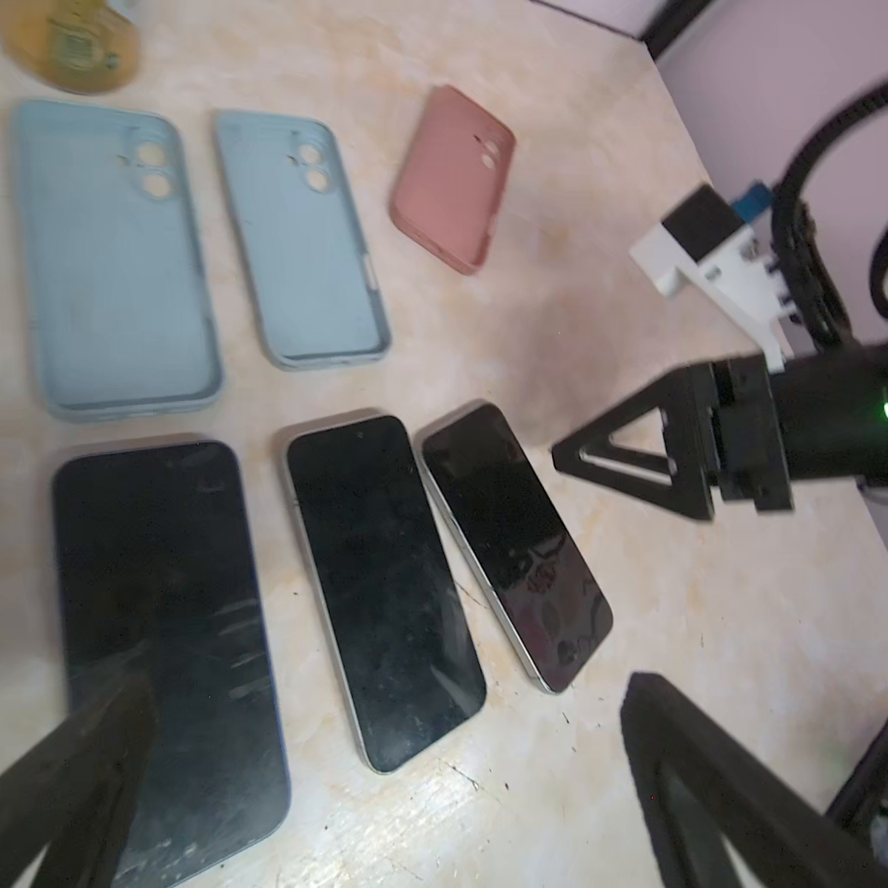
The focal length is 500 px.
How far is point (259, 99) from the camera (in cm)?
30.7
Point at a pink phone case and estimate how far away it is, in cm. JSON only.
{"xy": [448, 189], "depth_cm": 36.1}
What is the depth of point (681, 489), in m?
0.23
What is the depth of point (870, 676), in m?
0.42
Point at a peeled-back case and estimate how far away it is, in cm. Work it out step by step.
Location: (286, 183)
Edges: (269, 114), (334, 364)
Size in the image = sqrt((334 - 269)^2 + (364 - 114)^2) = 258 px
Actual size ≈ 15.5 cm
Distance from the camera = focal length * actual size / size in the image = 500 * 15.5 / 258 = 30.0 cm
